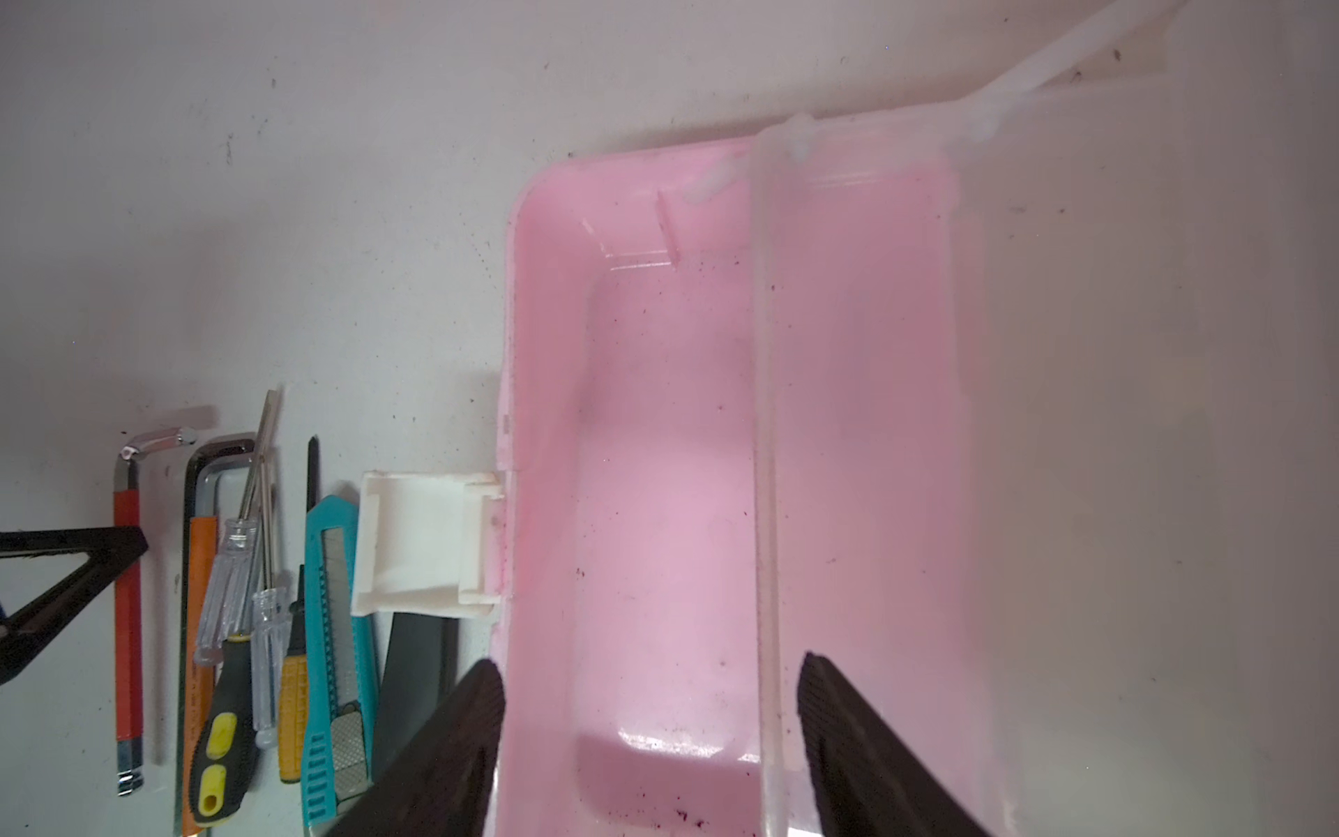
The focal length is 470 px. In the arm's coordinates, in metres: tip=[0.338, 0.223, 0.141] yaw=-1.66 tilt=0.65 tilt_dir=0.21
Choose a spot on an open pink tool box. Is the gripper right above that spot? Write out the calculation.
Open pink tool box: at (518, 290)
Spot straight below the gripper: (699, 575)
Error right in the image ~ -0.059 m
Error up in the image ~ 0.107 m
Image right, in the arm's axes = (cos(yaw), sin(yaw)) = (cos(-1.66), sin(-1.66)) = (-0.089, -0.996)
Image up, in the arm's axes = (-sin(yaw), cos(yaw)) = (0.996, -0.089)
Move = error right * image right + error up * image up = -0.059 * (-0.089, -0.996) + 0.107 * (0.996, -0.089) = (0.112, 0.049) m
New position = tip + move = (0.338, 0.223) + (0.112, 0.049) = (0.450, 0.272) m
Distance to move = sqrt(0.112**2 + 0.049**2) = 0.122 m
Lined up (within 0.02 m)? 0.122 >= 0.02, so no
